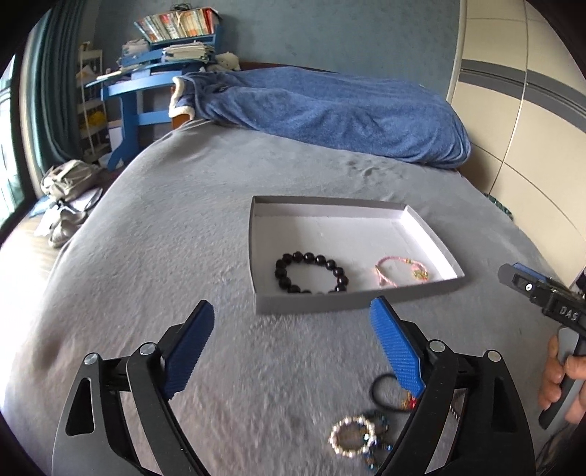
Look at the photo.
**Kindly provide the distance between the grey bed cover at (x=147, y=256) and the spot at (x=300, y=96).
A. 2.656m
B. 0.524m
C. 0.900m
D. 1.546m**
C

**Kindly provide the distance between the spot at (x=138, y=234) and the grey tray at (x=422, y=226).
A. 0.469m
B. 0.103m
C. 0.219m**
A

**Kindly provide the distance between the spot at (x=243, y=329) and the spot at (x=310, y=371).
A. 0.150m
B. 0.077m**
B

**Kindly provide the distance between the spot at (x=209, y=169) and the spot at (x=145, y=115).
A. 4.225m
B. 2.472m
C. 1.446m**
C

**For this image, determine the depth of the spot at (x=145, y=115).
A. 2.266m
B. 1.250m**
B

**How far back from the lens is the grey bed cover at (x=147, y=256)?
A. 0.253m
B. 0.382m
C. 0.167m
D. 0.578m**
A

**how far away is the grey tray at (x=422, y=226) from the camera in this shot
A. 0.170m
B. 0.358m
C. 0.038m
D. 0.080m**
B

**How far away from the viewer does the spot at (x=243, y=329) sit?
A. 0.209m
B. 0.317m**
A

